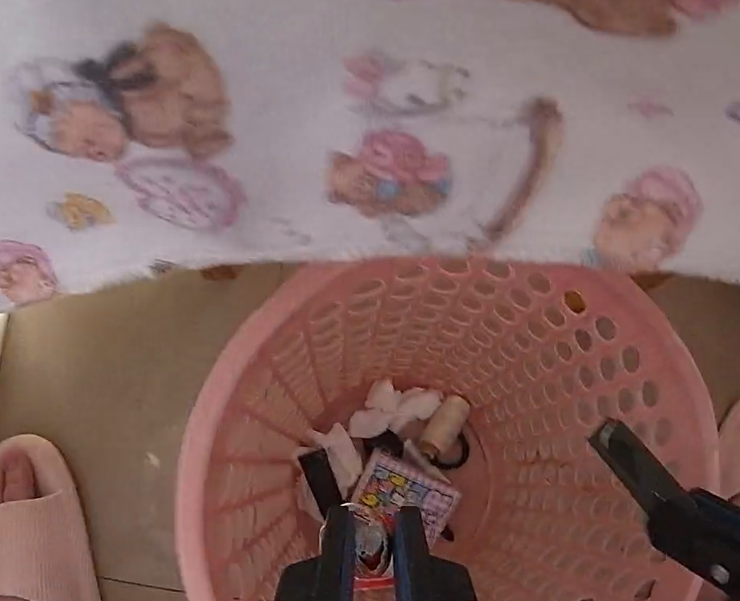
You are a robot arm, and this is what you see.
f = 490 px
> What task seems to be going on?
Dropping items into a basket, or picking them out
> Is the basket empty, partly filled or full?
Partly filled
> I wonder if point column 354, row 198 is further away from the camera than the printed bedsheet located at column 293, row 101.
yes
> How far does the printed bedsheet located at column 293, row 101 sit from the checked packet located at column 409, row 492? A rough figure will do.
316 mm
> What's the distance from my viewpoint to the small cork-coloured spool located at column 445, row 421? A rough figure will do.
370 mm
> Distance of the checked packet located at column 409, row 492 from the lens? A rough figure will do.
336 mm
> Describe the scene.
A pink plastic basket with holes in its sides stands on a tiled floor, with crumpled white scraps, a checked packet and a few other small items at the bottom. White fabric printed with teddy bears hangs across the top of the view, and pink slippers are at the sides. Dark gripper jaws reach in from the bottom edge.
